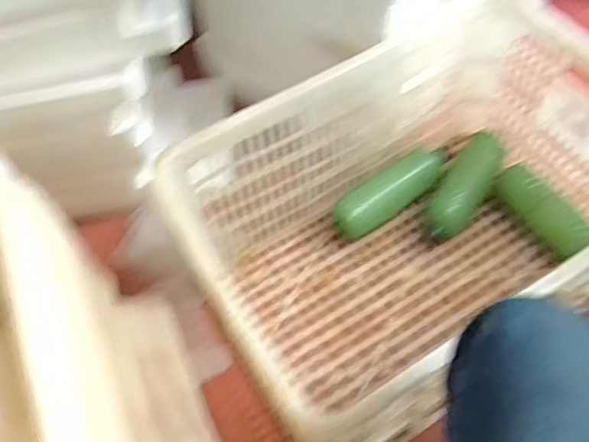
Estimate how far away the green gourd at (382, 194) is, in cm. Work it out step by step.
Opposite edges: (337, 226), (447, 156)
Physical span ≈ 23.0 cm
Span in pixels = √((447 - 337)² + (226 - 156)²) = 130 px
Focal length ≈ 590 px
Distance = focal length · physical span / span in pixels = 590 · 23.0 / 130 = 104.4 cm
